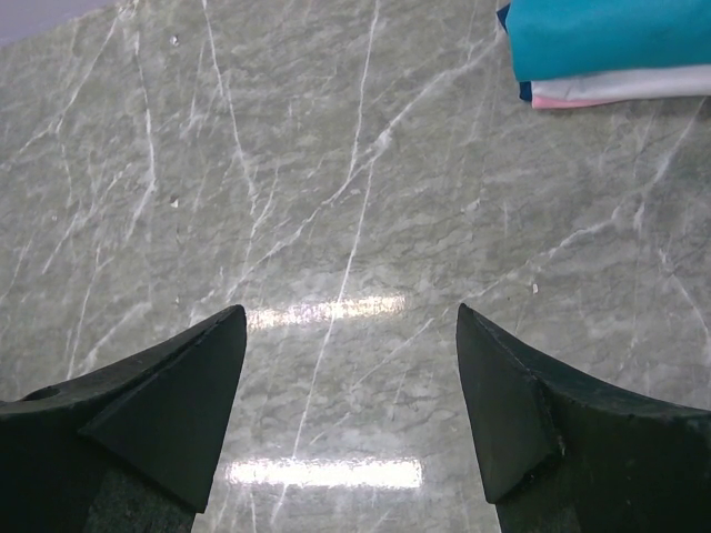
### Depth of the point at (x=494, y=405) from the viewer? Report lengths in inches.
4.2 inches

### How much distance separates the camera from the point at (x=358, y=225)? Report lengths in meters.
0.393 meters

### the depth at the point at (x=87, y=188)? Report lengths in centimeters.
50.7 centimeters

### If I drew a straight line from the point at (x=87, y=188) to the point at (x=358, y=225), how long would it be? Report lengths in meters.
0.343 meters

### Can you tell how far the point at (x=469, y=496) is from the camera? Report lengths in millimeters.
329 millimeters

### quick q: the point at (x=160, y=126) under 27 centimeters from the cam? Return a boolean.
false

